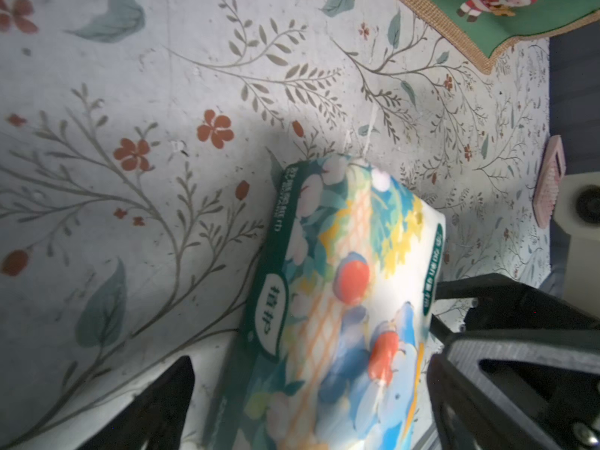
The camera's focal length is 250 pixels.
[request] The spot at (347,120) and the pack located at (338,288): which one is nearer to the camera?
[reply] The pack located at (338,288)
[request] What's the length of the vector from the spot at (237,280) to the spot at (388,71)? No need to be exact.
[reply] 0.18 m
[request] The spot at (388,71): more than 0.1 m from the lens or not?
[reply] Yes
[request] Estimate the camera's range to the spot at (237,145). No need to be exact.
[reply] 0.13 m
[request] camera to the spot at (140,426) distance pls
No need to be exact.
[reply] 0.07 m
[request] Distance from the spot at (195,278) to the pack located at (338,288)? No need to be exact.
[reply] 0.07 m
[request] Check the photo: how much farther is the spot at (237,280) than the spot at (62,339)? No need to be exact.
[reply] 0.04 m
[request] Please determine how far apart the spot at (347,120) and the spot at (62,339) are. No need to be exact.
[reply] 0.17 m
